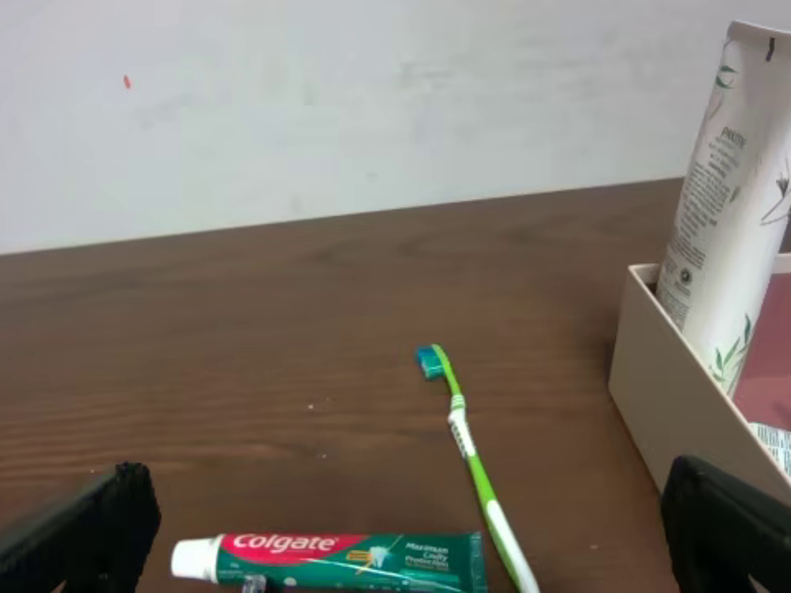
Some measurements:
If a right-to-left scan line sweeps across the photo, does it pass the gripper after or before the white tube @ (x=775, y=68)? After
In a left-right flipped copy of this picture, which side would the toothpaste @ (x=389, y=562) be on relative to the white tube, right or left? Right
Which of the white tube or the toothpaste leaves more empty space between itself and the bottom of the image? The white tube
